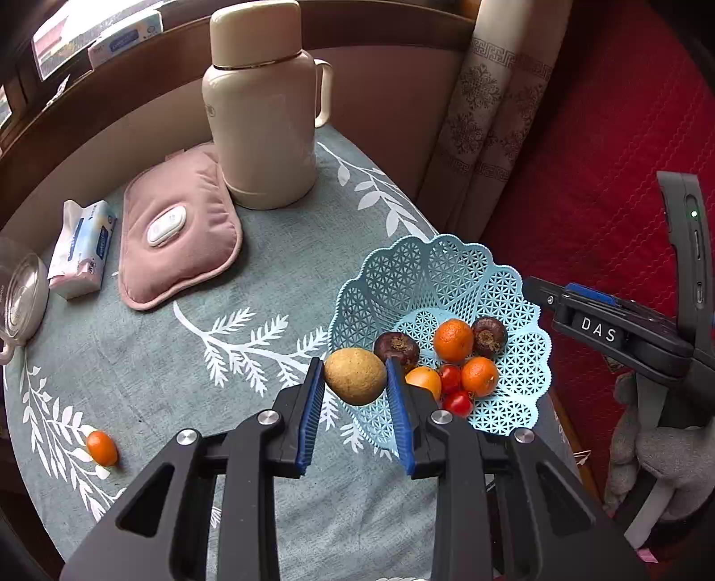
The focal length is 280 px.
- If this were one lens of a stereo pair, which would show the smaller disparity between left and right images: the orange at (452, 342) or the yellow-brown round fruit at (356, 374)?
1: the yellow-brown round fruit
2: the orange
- 2
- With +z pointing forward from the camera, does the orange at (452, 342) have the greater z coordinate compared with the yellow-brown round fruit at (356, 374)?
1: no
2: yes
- 2
